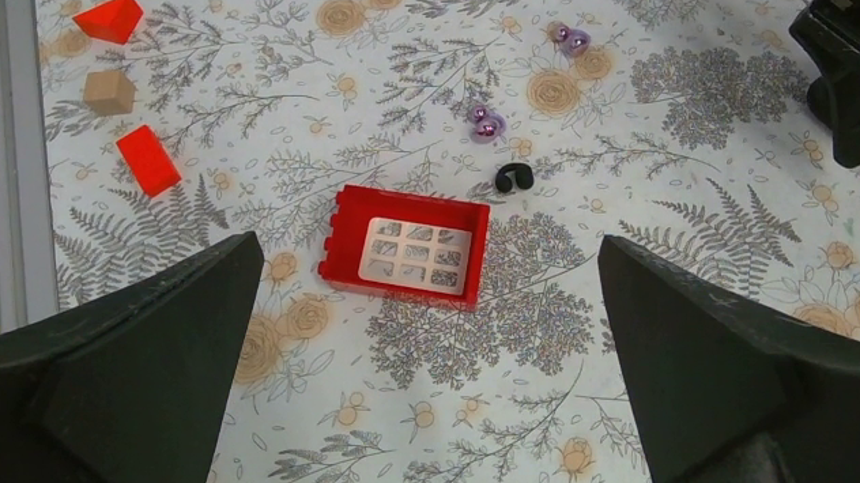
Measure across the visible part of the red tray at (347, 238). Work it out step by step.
Physical span ≈ 10.0 cm
Edge pixels: (330, 234), (484, 258)
Span in the image = √((484 - 330)² + (258 - 234)²) = 156 px
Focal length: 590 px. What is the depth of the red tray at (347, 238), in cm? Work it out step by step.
Distance from the camera = focal length · physical span / span in the image = 590 · 10.0 / 156 = 37.8 cm
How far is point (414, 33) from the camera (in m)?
0.468
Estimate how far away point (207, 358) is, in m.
0.117
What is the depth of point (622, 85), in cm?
44.1
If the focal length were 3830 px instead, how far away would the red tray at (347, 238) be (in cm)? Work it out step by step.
Distance from the camera = focal length · physical span / span in the image = 3830 · 10.0 / 156 = 245.5 cm
